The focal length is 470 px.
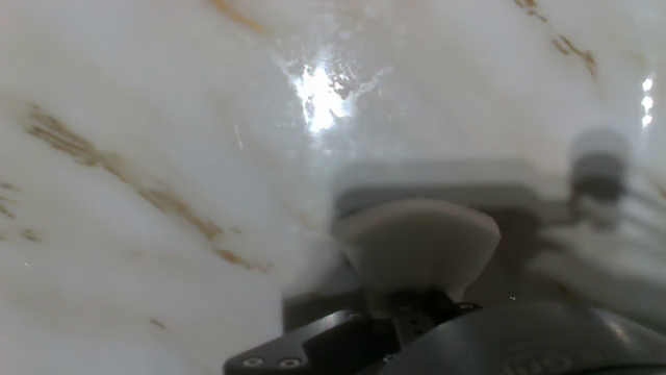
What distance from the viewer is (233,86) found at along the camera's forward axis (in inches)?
8.54

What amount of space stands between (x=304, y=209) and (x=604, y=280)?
0.485 ft

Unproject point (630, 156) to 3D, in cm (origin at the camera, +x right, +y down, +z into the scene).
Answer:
(13.6, -1.5, 22.2)

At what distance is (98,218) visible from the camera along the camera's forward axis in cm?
22.2

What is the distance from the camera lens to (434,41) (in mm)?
216

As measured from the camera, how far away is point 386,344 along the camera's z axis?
131 millimetres

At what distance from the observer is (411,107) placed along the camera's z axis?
219mm

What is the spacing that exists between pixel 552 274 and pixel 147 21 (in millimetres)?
222

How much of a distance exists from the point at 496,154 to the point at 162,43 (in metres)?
0.162

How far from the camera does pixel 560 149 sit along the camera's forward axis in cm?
22.1

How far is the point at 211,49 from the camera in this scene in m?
0.215

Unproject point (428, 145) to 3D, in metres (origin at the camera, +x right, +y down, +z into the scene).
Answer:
(0.042, -0.021, 0.220)

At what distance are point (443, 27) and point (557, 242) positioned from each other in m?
0.114

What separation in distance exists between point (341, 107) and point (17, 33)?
151 millimetres

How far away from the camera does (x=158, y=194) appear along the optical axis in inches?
8.70

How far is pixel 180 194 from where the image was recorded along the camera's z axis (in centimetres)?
22.1

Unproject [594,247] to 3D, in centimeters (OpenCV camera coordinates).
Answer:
(12.2, 2.8, 22.6)

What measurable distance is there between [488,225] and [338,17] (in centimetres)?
11.8
